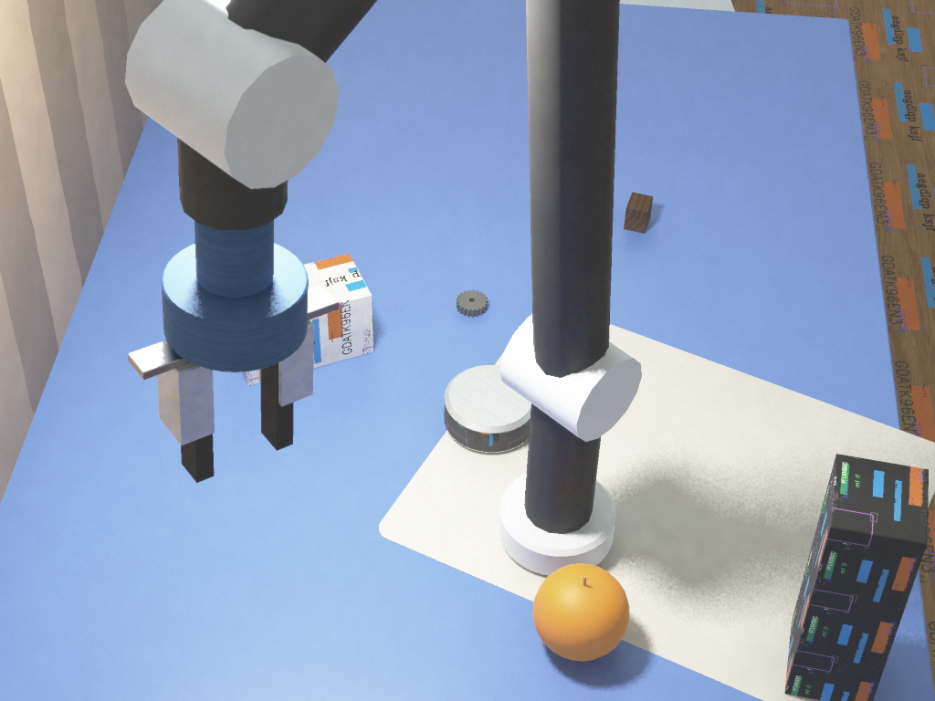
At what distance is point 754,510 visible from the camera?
4.771 feet

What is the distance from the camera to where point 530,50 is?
3.417 feet

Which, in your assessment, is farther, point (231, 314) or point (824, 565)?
point (824, 565)

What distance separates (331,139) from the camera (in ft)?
5.969

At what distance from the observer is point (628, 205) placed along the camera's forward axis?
1703mm

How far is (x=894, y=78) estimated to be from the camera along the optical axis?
127.66 inches

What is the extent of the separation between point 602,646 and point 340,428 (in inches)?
13.70

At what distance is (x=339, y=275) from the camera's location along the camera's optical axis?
1550 millimetres

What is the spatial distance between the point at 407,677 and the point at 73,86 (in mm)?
649

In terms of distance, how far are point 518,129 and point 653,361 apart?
0.383 m

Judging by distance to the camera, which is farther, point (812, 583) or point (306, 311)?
point (812, 583)

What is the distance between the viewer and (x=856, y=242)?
67.47 inches

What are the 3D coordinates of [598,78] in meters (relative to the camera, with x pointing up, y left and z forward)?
(0.171, -0.083, 1.041)

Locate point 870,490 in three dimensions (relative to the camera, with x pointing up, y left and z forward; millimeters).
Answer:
(-101, -292, 1196)

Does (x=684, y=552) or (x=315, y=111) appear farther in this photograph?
(x=684, y=552)

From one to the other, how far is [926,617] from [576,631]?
1.182 meters

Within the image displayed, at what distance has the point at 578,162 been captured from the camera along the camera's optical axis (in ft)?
3.572
